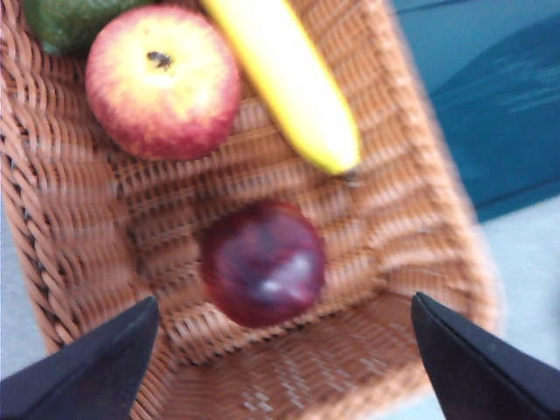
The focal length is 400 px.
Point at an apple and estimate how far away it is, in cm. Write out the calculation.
Pixel: (162, 82)
Edges: (85, 83), (241, 83)
Size in the image = 241 − 85 = 156 px
True size ≈ 6.9 cm
Distance from the camera = focal length × true size / size in the image = 400 × 6.9 / 156 = 17.7 cm
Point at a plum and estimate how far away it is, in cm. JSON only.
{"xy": [262, 263], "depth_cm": 17.0}
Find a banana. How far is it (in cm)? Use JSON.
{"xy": [285, 79], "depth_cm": 20.8}
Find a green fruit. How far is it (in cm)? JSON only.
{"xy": [65, 18], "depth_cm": 19.0}
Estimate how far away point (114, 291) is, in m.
0.194
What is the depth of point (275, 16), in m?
0.211
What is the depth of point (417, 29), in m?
0.281
